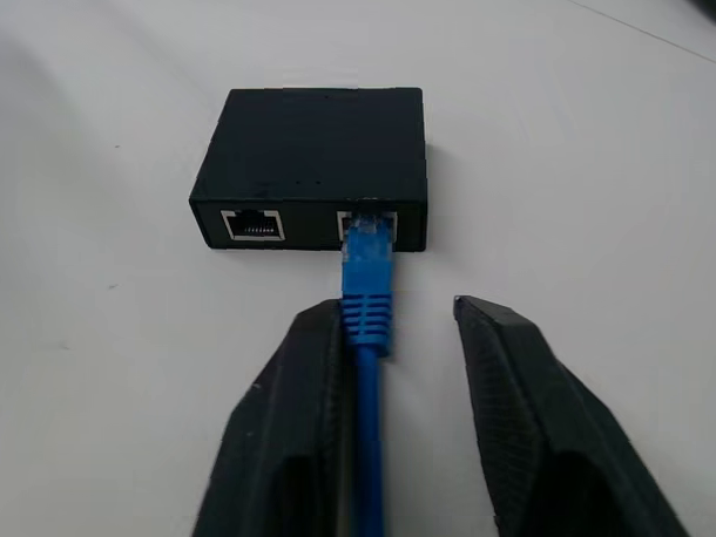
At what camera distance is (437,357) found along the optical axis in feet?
0.329

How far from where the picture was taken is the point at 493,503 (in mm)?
78

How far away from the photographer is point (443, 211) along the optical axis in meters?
0.127

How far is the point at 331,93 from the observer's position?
0.129 meters

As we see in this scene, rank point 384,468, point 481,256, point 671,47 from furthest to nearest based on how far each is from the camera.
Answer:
point 671,47, point 481,256, point 384,468

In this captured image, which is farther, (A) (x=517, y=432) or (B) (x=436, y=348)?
(B) (x=436, y=348)

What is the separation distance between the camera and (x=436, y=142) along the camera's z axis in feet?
0.471

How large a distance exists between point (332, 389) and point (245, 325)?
0.047m

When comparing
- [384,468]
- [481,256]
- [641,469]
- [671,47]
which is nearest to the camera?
[641,469]

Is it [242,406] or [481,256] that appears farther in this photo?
[481,256]

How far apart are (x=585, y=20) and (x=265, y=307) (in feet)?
0.607

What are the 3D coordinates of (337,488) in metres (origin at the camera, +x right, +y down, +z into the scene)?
(-0.003, 0.030, 0.063)

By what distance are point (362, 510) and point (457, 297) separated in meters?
0.051

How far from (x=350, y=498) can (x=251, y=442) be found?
2.7 centimetres

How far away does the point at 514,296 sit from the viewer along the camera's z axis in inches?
4.31

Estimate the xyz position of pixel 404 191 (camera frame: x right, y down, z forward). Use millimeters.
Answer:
(11, -18, 106)

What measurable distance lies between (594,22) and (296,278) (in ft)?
0.573

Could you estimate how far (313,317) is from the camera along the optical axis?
0.082m

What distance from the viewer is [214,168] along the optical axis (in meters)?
0.113

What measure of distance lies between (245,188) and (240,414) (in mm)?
59

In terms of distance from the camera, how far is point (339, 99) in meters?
0.127

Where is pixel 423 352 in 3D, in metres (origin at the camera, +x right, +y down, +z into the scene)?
(0.014, 0.018, 0.101)

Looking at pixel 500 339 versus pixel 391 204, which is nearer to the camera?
pixel 500 339
